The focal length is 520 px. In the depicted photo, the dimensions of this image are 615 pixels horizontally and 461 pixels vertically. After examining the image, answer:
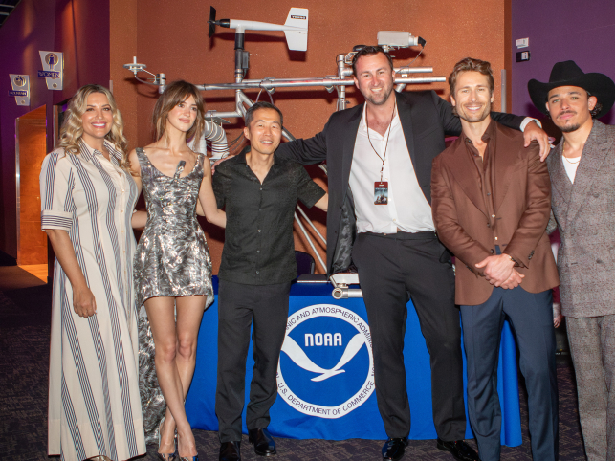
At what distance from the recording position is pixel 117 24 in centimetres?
522

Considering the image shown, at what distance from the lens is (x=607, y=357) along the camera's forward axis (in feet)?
6.57

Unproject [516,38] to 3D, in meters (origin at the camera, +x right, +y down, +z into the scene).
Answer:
(1.70, -1.56, 4.13)

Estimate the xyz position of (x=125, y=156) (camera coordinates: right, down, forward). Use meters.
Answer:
(-0.88, -0.36, 2.61)

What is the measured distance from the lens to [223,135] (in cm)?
330

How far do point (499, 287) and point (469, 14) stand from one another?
2980mm

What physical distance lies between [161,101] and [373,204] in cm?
110

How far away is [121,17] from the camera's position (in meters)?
5.23

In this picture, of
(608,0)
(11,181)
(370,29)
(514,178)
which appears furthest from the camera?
(11,181)

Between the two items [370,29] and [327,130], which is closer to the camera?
[327,130]

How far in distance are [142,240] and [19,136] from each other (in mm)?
8740

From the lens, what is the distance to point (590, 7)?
3.65m

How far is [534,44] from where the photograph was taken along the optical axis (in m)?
4.01

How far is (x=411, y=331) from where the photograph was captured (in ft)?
8.60

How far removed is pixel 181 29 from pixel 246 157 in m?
2.94

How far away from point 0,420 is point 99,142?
6.05 feet

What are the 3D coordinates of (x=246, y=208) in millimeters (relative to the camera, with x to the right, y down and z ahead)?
(-290, -108, 2537)

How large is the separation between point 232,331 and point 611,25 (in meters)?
3.33

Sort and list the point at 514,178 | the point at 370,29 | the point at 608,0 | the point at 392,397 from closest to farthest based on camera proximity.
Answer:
the point at 514,178 → the point at 392,397 → the point at 608,0 → the point at 370,29

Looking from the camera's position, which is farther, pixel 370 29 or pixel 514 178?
pixel 370 29

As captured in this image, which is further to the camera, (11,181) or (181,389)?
(11,181)

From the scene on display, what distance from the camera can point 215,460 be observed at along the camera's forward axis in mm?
2552

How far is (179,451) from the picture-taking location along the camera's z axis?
246 centimetres
